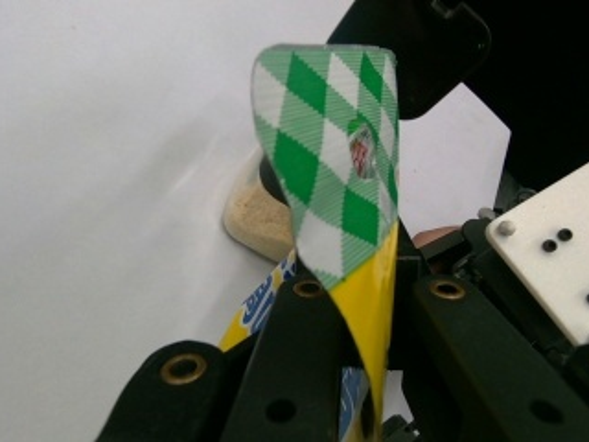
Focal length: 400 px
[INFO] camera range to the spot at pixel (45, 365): 197 mm
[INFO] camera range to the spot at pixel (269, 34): 364 mm
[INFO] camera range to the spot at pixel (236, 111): 313 mm
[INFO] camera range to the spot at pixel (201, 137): 289 mm
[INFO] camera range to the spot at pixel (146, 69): 289 mm
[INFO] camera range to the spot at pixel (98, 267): 224 mm
